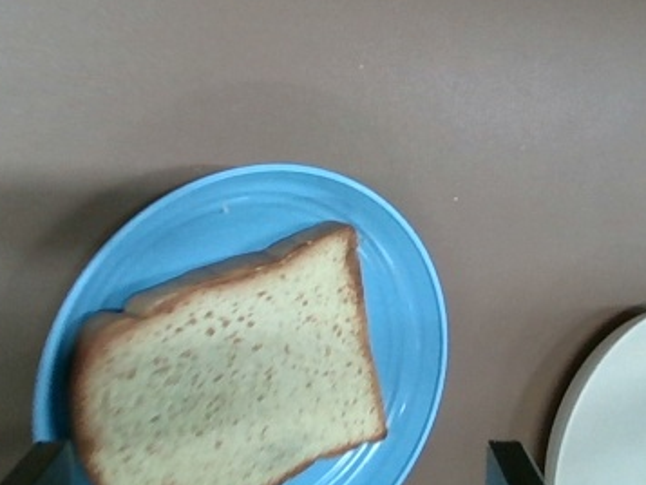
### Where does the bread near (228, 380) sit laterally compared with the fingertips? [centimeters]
Estimate: 3.3 cm left.

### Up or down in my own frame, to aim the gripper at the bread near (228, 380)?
Move down.

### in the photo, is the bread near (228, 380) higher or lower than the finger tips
The bread near (228, 380) is higher in the photo.

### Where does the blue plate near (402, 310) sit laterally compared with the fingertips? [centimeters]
Estimate: 5.0 cm right.

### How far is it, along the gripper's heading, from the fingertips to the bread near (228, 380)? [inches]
Approx. 5.5 in.

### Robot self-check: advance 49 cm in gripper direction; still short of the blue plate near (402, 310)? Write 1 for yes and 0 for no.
0

